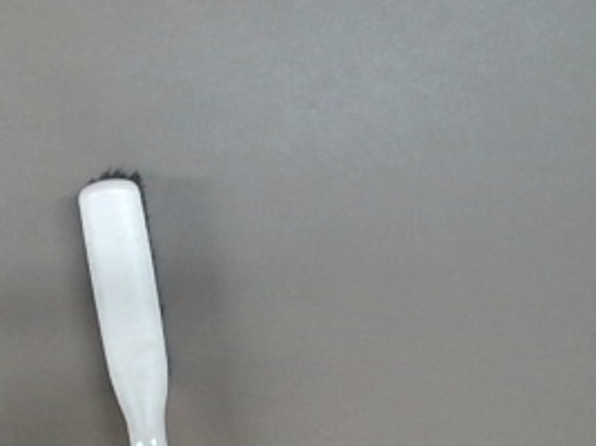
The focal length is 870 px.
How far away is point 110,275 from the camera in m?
0.515

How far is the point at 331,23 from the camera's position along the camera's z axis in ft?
1.869

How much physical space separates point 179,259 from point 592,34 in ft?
0.994

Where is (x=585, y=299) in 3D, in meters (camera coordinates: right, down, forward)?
(0.190, 0.052, 0.599)

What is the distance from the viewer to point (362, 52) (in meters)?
0.573

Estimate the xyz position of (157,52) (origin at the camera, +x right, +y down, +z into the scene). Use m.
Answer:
(-0.092, -0.110, 0.560)

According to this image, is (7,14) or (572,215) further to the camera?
(572,215)

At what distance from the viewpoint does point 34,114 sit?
0.554 metres

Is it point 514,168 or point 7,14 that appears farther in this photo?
point 514,168

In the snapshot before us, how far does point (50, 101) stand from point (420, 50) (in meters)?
0.242

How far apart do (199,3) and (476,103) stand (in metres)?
0.190

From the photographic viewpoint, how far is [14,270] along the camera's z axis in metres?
0.560

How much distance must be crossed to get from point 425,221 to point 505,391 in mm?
129

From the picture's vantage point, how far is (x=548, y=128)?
58.8cm

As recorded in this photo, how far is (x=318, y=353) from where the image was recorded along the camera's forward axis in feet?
1.914

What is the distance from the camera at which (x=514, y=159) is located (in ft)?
1.928

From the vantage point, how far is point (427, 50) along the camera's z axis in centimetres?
57.7

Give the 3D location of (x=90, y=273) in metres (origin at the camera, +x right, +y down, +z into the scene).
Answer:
(-0.139, 0.034, 0.565)

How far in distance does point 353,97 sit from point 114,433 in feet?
0.905

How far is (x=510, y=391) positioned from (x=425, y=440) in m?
0.066
